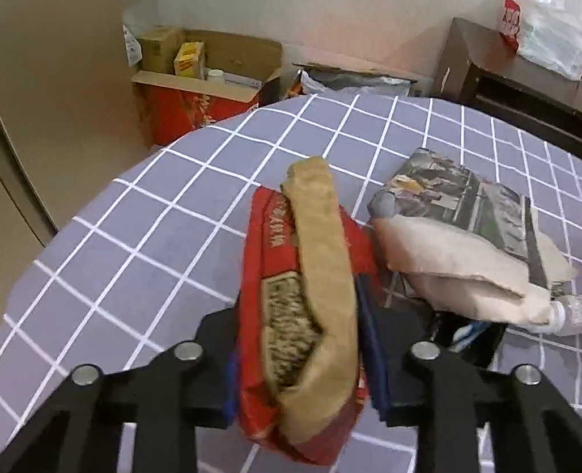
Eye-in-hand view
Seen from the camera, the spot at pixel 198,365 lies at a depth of 3.0 inches.
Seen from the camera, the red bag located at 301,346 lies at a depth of 3.4 inches.
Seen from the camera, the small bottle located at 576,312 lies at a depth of 5.7 inches.
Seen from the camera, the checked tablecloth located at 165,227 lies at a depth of 7.5 inches.
